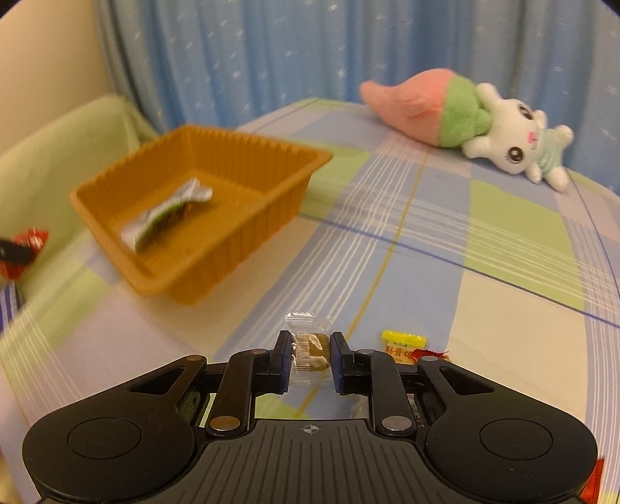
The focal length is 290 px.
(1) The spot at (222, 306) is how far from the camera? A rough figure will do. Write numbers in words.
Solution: Twenty-three centimetres.
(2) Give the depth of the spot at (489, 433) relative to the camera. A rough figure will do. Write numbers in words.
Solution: Five centimetres.
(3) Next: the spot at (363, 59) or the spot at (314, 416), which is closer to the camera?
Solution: The spot at (314, 416).
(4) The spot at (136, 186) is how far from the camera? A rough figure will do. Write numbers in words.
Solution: Thirty-five centimetres.
